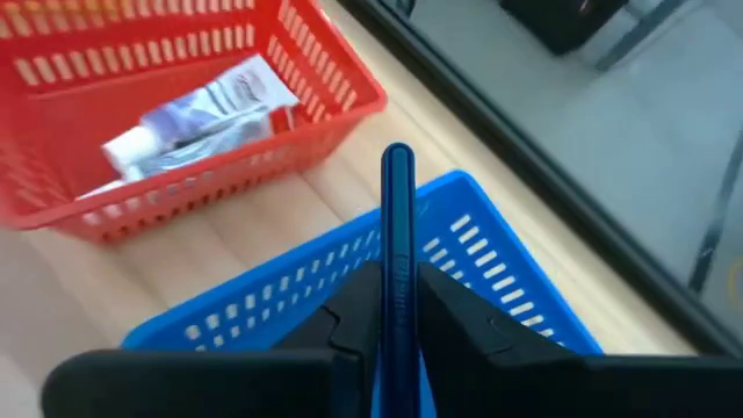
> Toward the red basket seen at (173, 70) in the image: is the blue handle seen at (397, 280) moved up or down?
up
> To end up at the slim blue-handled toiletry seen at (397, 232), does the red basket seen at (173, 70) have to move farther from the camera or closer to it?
closer
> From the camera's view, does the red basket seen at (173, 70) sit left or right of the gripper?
left
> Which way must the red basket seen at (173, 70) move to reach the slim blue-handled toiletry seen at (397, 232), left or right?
right
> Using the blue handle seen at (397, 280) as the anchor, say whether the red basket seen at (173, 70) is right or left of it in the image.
left
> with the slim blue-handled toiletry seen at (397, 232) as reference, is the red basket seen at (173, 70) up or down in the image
up
